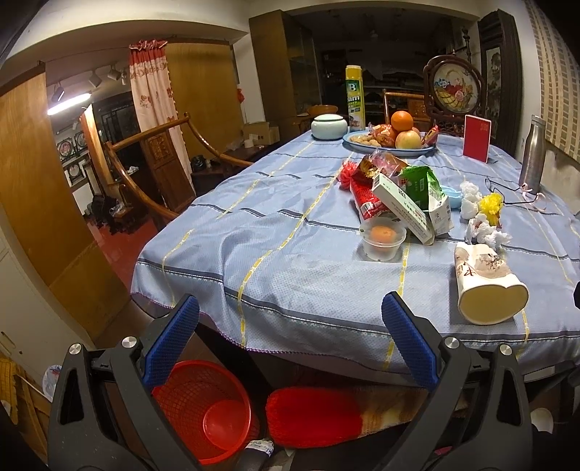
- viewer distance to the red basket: 0.4 meters
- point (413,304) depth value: 0.2 meters
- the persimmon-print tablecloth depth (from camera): no persimmon-print tablecloth in this image
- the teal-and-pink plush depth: not visible
